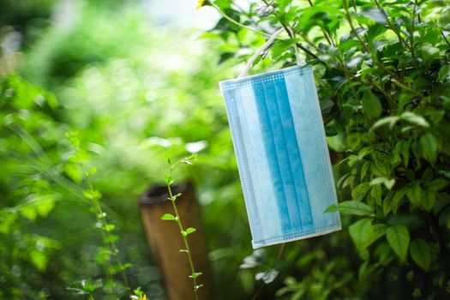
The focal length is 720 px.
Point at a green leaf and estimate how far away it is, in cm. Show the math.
Pixel: (351, 208)
Edges: (327, 208), (373, 210)
Apparent span = sqrt((373 - 327)^2 + (210 - 208)^2) = 46 px
Physical span ≈ 4.5 cm
Distance = focal length * physical span / apparent span = 720 * 4.5 / 46 = 70.4 cm
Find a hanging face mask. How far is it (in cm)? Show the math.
Pixel: (280, 154)
Edges: (261, 48), (297, 238)
Apparent span = sqrt((297 - 261)^2 + (238 - 48)^2) = 193 px
Physical span ≈ 20.5 cm
Distance = focal length * physical span / apparent span = 720 * 20.5 / 193 = 76.5 cm
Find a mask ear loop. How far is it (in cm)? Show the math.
Pixel: (266, 47)
Edges: (237, 76), (295, 45)
Apparent span = sqrt((295 - 237)^2 + (76 - 45)^2) = 66 px
Physical span ≈ 6.9 cm
Distance = focal length * physical span / apparent span = 720 * 6.9 / 66 = 75.3 cm
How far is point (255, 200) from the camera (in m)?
0.774
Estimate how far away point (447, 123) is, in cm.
69.8
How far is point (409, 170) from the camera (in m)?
0.750
